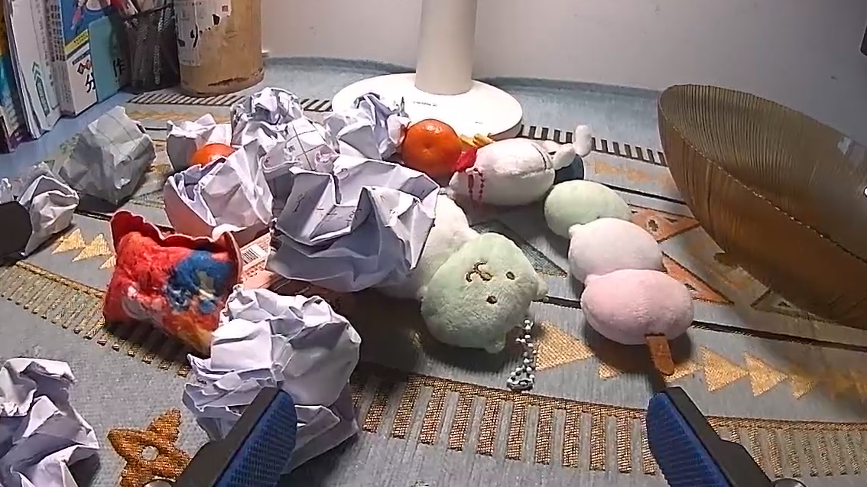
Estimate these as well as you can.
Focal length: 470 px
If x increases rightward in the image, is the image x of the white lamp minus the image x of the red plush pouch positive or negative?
positive

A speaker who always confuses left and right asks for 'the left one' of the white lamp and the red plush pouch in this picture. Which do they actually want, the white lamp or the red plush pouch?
the white lamp

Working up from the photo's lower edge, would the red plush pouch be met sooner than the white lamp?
yes

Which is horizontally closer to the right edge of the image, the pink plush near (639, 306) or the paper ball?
the pink plush

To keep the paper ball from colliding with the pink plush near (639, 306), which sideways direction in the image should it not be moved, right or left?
right

